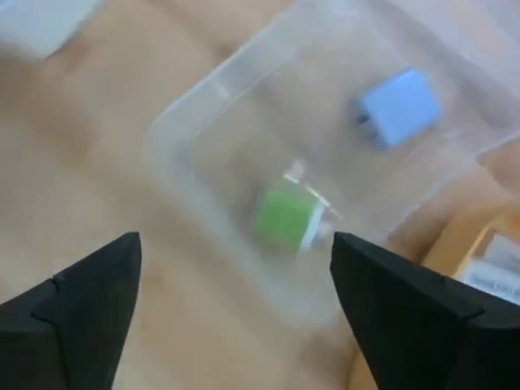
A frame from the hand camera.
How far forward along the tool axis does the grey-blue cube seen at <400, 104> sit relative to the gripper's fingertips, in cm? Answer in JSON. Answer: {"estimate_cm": 14.5}
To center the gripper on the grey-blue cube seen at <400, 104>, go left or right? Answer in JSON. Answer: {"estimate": "right"}
